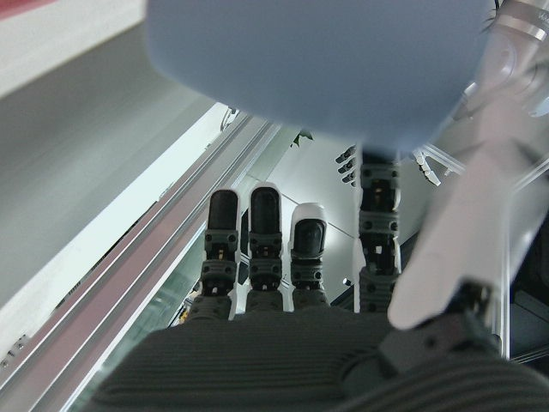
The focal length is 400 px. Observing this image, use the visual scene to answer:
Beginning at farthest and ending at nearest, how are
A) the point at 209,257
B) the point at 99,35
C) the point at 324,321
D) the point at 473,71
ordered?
1. the point at 99,35
2. the point at 209,257
3. the point at 473,71
4. the point at 324,321

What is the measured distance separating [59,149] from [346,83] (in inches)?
22.62

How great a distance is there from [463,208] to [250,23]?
0.127 meters

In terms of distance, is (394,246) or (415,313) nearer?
(415,313)

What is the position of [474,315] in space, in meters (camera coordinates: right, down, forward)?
(0.041, 0.022, 0.082)

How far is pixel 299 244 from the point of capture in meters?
0.213

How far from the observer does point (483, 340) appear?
3.05 inches

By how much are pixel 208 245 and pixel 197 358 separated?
0.410ft

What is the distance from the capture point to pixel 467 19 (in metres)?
0.152

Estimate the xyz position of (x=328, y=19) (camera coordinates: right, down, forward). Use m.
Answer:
(0.022, -0.079, 0.166)

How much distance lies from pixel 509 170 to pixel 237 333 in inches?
5.52

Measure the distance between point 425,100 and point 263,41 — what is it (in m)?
0.077

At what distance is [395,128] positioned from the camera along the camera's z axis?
183 mm

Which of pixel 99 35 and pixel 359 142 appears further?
pixel 99 35

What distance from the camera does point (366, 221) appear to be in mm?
179

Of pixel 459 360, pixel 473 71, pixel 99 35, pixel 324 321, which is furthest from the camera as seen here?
pixel 99 35

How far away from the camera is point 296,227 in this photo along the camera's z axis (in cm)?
21.2

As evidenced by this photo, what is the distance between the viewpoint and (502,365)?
0.073 metres

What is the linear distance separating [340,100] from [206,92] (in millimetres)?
71

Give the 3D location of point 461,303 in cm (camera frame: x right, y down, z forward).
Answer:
(4.2, 2.1, 9.0)

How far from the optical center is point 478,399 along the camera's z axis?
7.0 centimetres

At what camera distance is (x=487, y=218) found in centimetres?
10.3

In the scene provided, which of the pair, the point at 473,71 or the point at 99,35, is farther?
the point at 99,35
